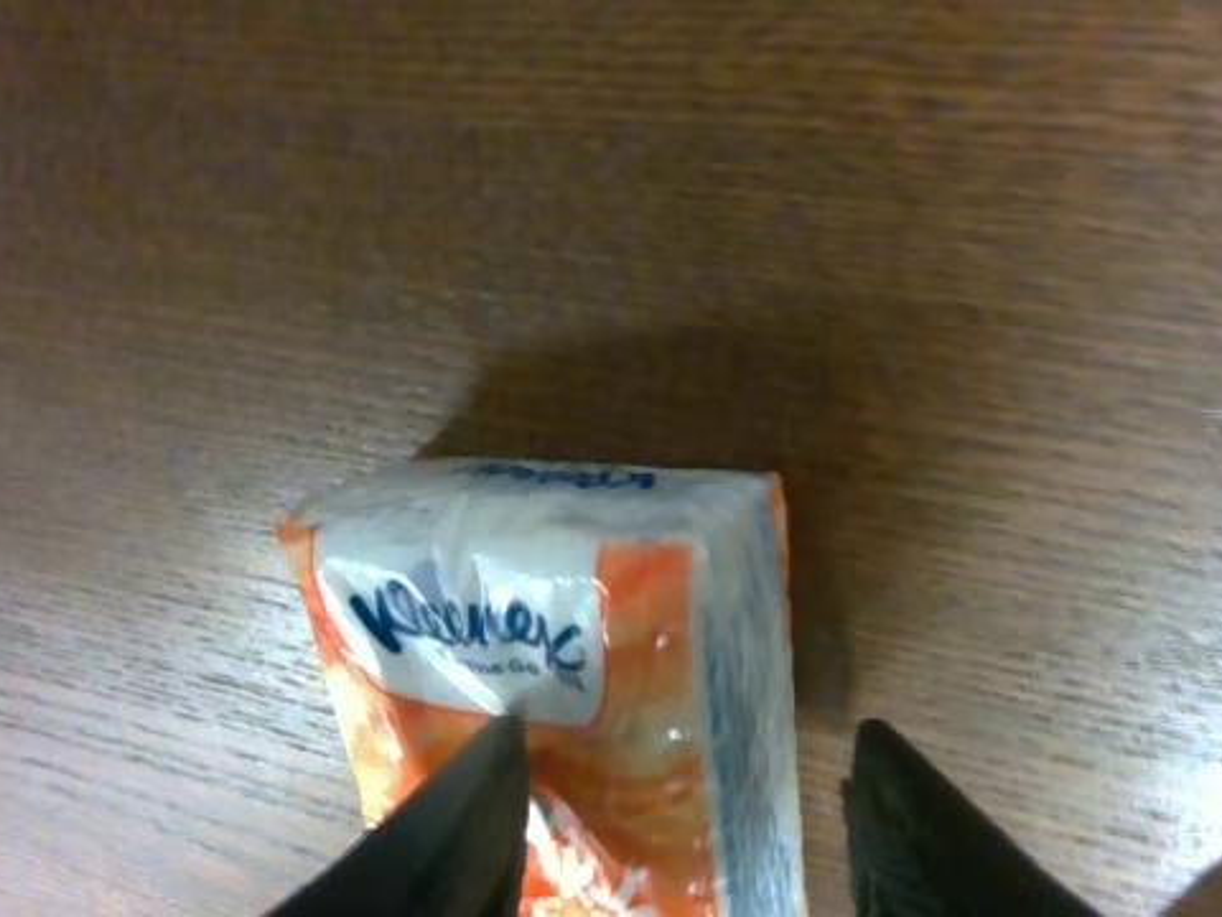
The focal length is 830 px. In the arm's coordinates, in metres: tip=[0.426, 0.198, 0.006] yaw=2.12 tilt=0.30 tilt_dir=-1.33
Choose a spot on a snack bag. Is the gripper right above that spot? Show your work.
Snack bag: at (543, 589)
Going straight down, the gripper lands at: (683, 759)
Gap right in the picture: about -0.011 m
Gap up in the picture: about 0.026 m
Picture right, in the arm's axes = (cos(yaw), sin(yaw)) = (cos(2.12), sin(2.12)) = (-0.522, 0.853)
Picture up, in the arm's axes = (-sin(yaw), cos(yaw)) = (-0.853, -0.522)
Move = gap right * picture right + gap up * picture up = -0.011 * (-0.522, 0.853) + 0.026 * (-0.853, -0.522) = (-0.016, -0.023) m
Goal = tip + move = (0.426, 0.198) + (-0.016, -0.023) = (0.410, 0.175) m
Length of the move = sqrt((-0.016)^2 + (-0.023)^2) = 0.028 m
Lined up (within 0.02 m)? 0.028 >= 0.02, so no
